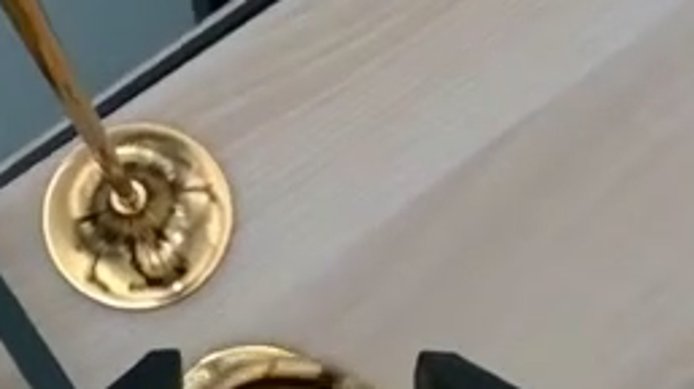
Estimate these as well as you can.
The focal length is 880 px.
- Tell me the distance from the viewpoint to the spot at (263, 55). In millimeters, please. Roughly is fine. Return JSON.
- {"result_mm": 320}
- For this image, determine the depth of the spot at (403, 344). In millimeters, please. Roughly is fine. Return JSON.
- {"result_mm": 303}
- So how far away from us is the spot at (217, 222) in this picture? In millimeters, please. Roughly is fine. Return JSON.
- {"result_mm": 299}
